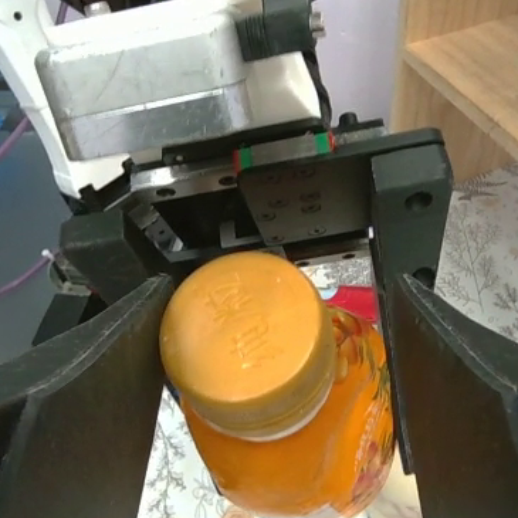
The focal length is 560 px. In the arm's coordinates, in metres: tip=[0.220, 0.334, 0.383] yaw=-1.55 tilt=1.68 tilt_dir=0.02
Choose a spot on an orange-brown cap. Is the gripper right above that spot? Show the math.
Orange-brown cap: pixel (247, 338)
Going straight down, the gripper lands at: (282, 287)
Gap right in the picture ≈ -0.007 m
Gap up in the picture ≈ -0.025 m
Picture right, in the arm's axes = (cos(yaw), sin(yaw)) = (cos(-1.55), sin(-1.55)) = (0.021, -1.000)
Picture up, in the arm's axes = (-sin(yaw), cos(yaw)) = (1.000, 0.021)
Move = gap right * picture right + gap up * picture up = -0.007 * (0.021, -1.000) + (-0.025) * (1.000, 0.021) = (-0.025, 0.006) m
Goal = tip + move = (0.220, 0.334) + (-0.025, 0.006) = (0.195, 0.340) m
Length of the move = sqrt((-0.025)^2 + 0.006^2) = 0.026 m
Lined up (within 0.02 m)? 0.026 >= 0.02, so no
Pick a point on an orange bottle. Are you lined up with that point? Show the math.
Orange bottle: pixel (278, 373)
Going straight down, the gripper lands at: (282, 287)
Gap right in the picture ≈ 0.000 m
Gap up in the picture ≈ -0.033 m
Picture right, in the arm's axes = (cos(yaw), sin(yaw)) = (cos(-1.55), sin(-1.55)) = (0.021, -1.000)
Picture up, in the arm's axes = (-sin(yaw), cos(yaw)) = (1.000, 0.021)
Move = gap right * picture right + gap up * picture up = 0.000 * (0.021, -1.000) + (-0.033) * (1.000, 0.021) = (-0.033, -0.001) m
Goal = tip + move = (0.220, 0.334) + (-0.033, -0.001) = (0.187, 0.333) m
Length of the move = sqrt((-0.033)^2 + (-0.001)^2) = 0.033 m
Lined up (within 0.02 m)? 0.033 >= 0.02, so no
